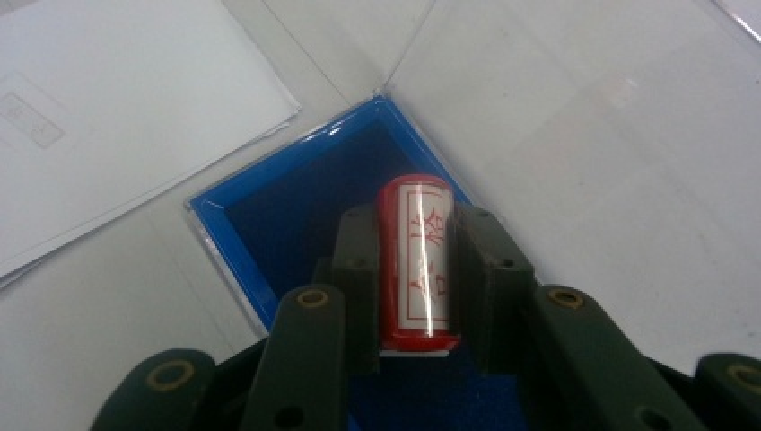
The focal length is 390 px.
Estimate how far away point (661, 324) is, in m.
0.153
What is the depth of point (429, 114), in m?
0.172
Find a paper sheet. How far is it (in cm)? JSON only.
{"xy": [140, 87], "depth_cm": 16.0}
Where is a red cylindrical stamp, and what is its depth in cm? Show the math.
Location: (415, 200)
Endpoints: (415, 175), (420, 350)
Size in the image = sqrt((420 - 415)^2 + (350 - 175)^2) = 175 px
True size: about 4.2 cm
Depth = focal length * true size / size in the image = 390 * 4.2 / 175 = 9.4 cm
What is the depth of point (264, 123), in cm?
16.1
